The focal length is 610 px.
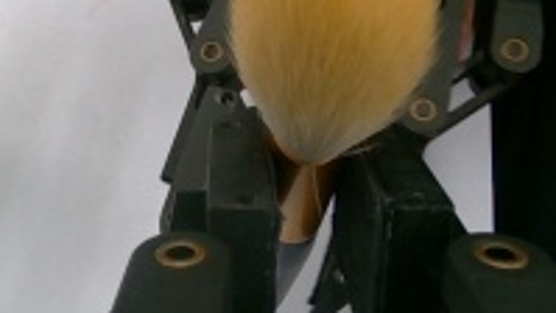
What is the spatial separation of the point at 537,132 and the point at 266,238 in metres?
0.264

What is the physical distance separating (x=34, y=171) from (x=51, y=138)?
0.64 inches

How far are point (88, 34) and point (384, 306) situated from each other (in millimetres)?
225

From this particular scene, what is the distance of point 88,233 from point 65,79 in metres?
0.070

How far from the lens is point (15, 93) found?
9.81 inches

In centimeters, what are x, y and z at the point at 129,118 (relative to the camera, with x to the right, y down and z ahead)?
(-6.4, -1.6, 25.8)

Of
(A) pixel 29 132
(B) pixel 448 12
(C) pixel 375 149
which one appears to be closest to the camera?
(C) pixel 375 149

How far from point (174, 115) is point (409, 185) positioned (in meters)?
0.191

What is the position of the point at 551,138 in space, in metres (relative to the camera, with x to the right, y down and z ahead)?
(0.135, -0.009, 0.308)

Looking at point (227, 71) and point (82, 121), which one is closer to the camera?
point (227, 71)

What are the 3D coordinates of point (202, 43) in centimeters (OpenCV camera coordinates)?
(-1.8, -2.7, 14.3)

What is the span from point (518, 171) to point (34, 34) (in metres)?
0.236

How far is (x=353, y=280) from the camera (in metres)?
0.094

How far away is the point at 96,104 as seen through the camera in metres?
0.257

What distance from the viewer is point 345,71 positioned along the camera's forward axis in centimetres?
7.5

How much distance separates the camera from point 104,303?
0.226 meters

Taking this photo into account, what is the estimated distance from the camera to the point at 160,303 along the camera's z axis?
0.066 m

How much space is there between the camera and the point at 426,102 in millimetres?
119

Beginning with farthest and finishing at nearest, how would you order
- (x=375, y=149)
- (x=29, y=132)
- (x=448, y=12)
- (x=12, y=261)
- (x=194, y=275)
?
(x=29, y=132)
(x=12, y=261)
(x=448, y=12)
(x=375, y=149)
(x=194, y=275)

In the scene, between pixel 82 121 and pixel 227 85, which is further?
pixel 82 121

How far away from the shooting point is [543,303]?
67 millimetres

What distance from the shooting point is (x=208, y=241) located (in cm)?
7.8
